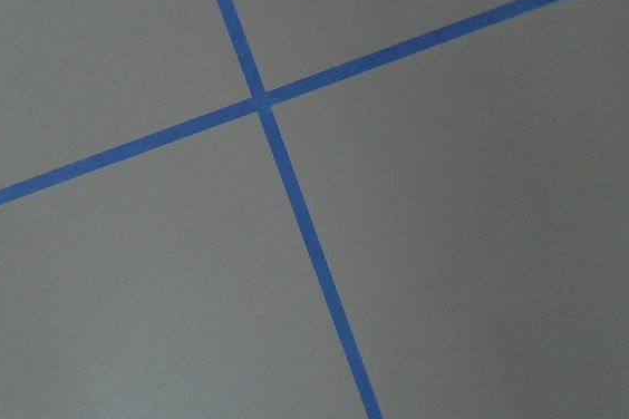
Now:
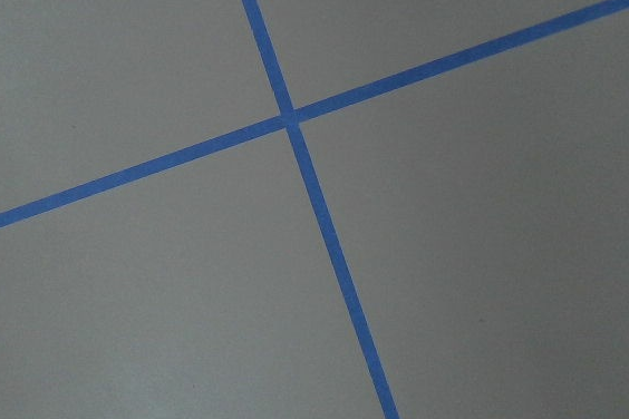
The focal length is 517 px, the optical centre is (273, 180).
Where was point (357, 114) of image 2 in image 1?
[330, 96]
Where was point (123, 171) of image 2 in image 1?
[85, 159]
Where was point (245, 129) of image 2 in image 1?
[215, 113]
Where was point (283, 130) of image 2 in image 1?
[255, 114]
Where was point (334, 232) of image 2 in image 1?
[308, 218]
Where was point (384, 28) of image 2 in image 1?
[356, 6]
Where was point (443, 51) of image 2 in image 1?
[417, 30]
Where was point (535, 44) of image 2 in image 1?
[509, 22]
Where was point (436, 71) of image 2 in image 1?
[410, 51]
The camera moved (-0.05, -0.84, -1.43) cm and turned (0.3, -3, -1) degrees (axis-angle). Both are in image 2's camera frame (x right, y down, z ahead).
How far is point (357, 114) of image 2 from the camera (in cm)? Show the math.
Same point in image 1: (330, 96)
Lens distortion: small
With the camera's turn undone = (330, 96) rotated by (-0.3, 3, 1) degrees = (359, 99)
Shift in y = 99 − 114 = -15 px
Pixels from centre = 99 − 180 = -81 px
Depth = (focal length × move down − pixels from centre × move ahead) ÷ shift = (517 × (-0.84) − (-81) × (-1.43)) ÷ (-15) = (-434.28 − 115.83) ÷ (-15) = -550.11 ÷ (-15) = 36.7 cm
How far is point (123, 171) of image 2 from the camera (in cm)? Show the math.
Same point in image 1: (85, 159)
Lens distortion: small
With the camera's turn undone = (85, 159) rotated by (-0.3, 3, 1) degrees = (116, 159)
Shift in y = 159 − 171 = -12 px
Pixels from centre = 159 − 180 = -21 px
Depth = (focal length × move down − pixels from centre × move ahead) ÷ shift = (517 × (-0.84) − (-21) × (-1.43)) ÷ (-12) = (-434.28 − 30.03) ÷ (-12) = -464.31 ÷ (-12) = 38.7 cm
